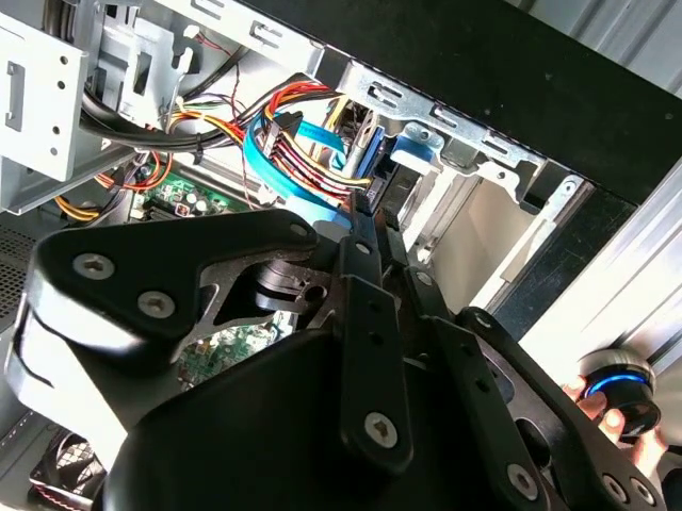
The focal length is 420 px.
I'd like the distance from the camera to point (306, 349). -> 83 millimeters.
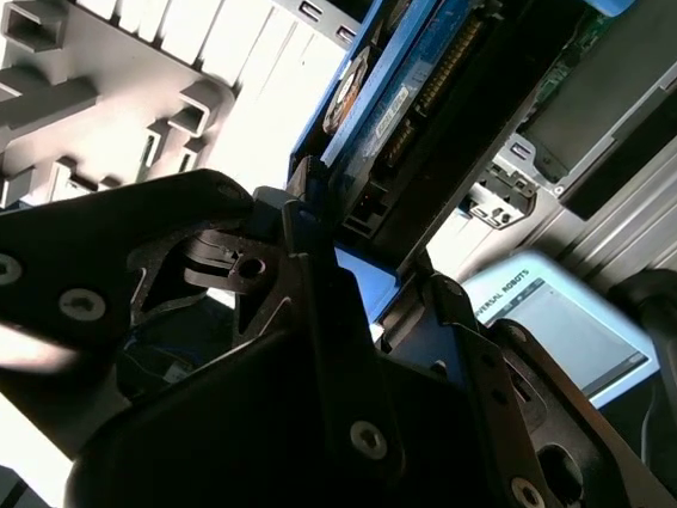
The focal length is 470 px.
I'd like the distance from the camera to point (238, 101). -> 429 millimeters.
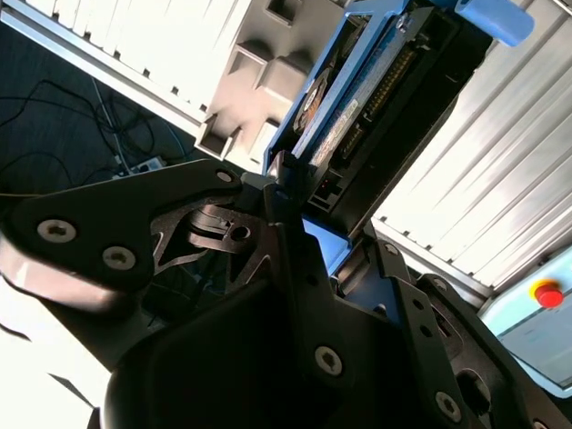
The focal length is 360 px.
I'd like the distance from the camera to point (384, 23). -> 128 millimeters.
